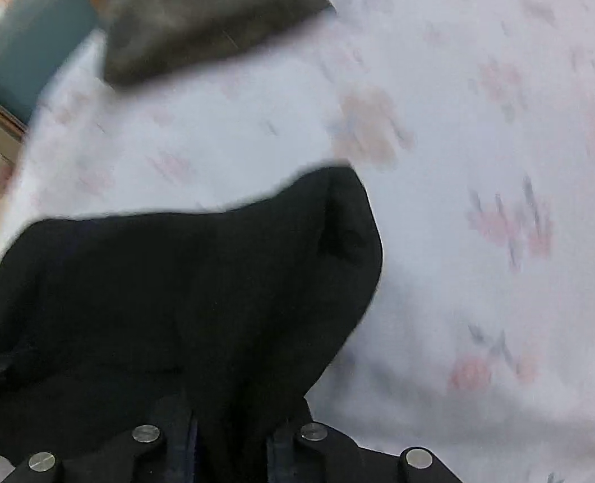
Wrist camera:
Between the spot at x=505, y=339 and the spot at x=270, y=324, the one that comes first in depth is the spot at x=270, y=324.
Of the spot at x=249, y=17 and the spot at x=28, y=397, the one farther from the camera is the spot at x=249, y=17.
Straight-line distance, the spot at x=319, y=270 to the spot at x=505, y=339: 9.2 centimetres.
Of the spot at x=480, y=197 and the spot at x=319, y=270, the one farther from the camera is the spot at x=480, y=197.
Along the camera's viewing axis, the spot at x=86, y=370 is 15.7 centimetres out.
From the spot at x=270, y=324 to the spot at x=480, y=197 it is 13.1 centimetres.
